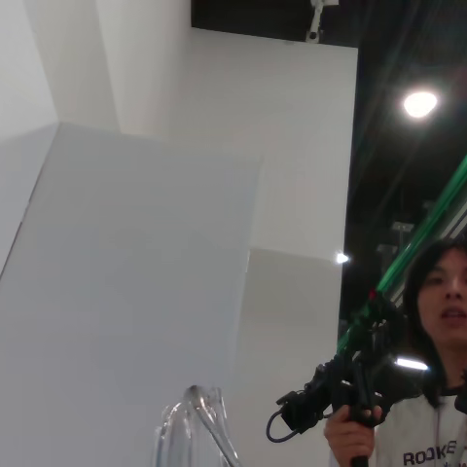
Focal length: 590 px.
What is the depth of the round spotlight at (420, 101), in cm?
344.2
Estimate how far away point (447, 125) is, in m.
3.713
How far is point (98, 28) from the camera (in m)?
1.346
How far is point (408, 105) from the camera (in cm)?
357.9
